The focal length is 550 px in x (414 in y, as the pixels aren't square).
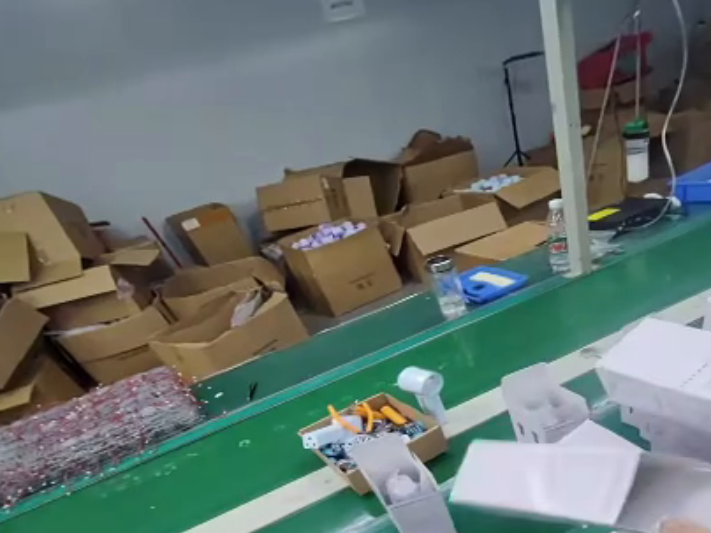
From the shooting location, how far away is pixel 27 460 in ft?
3.480

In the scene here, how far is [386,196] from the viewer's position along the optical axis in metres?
4.651

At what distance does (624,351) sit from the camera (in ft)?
1.407

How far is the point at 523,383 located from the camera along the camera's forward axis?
0.731 meters

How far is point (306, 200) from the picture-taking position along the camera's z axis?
157.01 inches

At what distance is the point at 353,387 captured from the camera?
1.235m

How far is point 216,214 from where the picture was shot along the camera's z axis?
439.9cm

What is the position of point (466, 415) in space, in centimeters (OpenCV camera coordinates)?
(19.9, 34.4, 93.3)

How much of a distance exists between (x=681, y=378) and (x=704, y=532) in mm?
156

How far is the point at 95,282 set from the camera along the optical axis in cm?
288.7

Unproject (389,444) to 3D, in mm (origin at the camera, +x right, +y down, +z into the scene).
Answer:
(43, 292, 651)

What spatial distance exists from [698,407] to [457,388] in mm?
1178

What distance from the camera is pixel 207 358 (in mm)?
2285

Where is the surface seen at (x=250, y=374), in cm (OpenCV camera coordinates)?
(-26.2, 35.0, 135.6)
